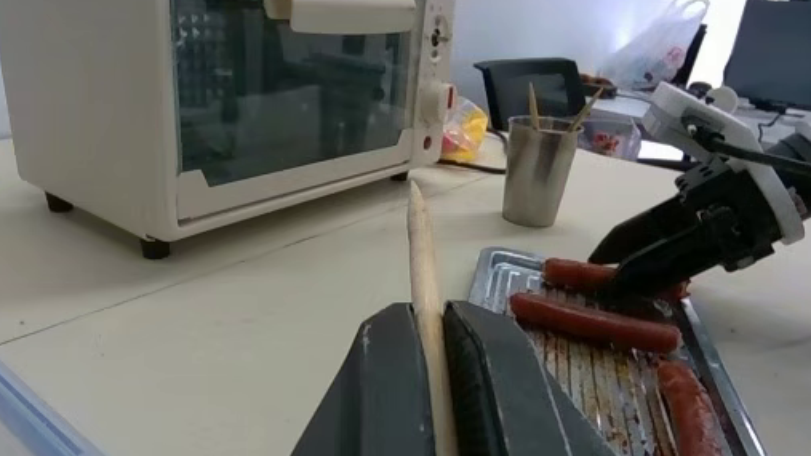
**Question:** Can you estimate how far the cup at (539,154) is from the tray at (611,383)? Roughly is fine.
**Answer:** 11 inches

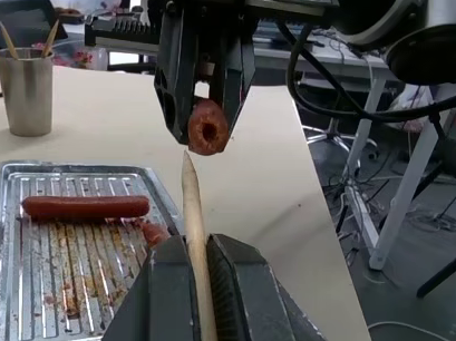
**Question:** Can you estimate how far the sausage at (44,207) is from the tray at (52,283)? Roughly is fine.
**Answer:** 3 inches

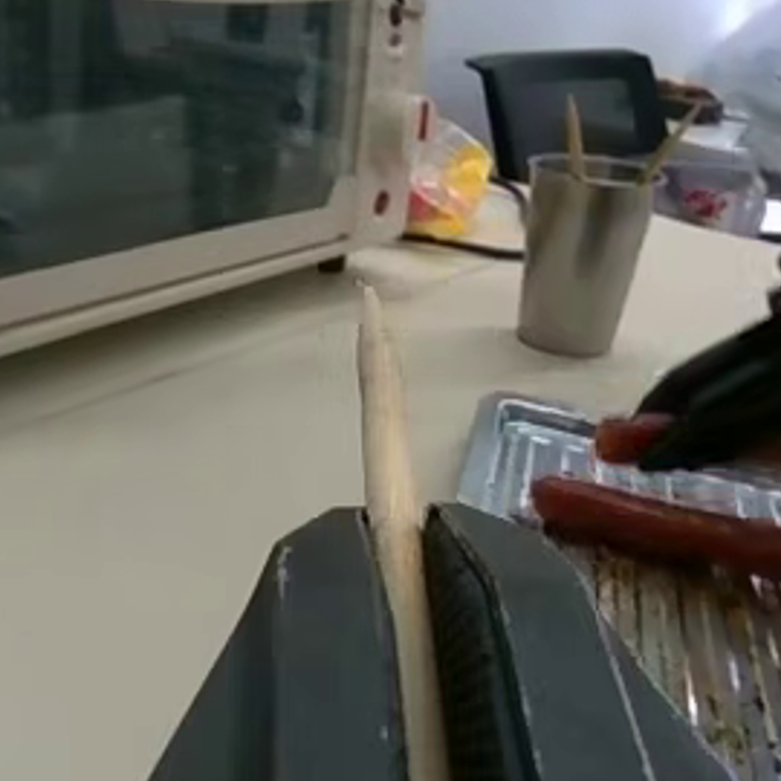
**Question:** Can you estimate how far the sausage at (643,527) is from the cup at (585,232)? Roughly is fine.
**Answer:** 9 inches

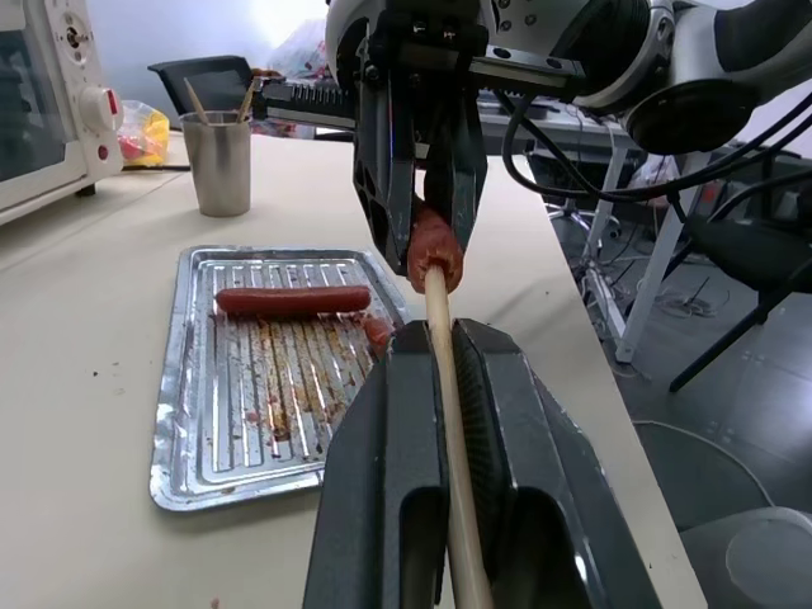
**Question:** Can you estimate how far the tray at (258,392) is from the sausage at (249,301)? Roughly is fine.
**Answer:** 3 inches

